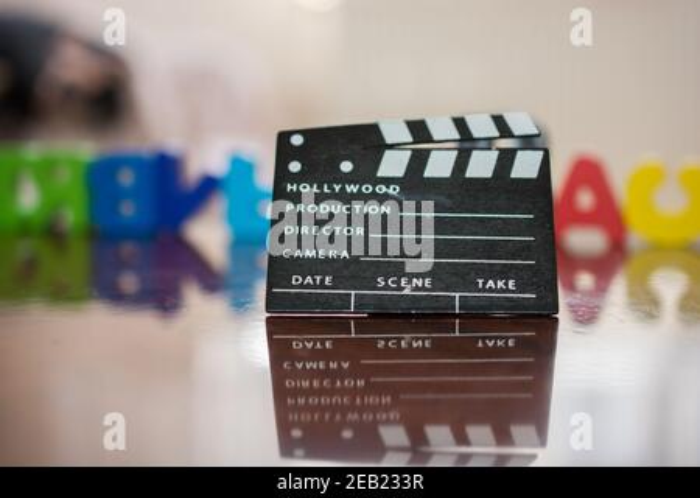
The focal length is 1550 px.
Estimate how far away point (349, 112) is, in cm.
79.4
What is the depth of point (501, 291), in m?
0.326
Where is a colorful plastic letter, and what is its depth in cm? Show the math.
Position in the image: (599, 207)
Edges: (574, 162), (610, 245)
Apparent size = sqrt((610 - 574)^2 + (245 - 162)^2) = 90 px
Real size ≈ 3.3 cm
Depth = focal length * real size / apparent size = 1550 * 3.3 / 90 = 56.8 cm
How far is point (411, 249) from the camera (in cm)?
32.6
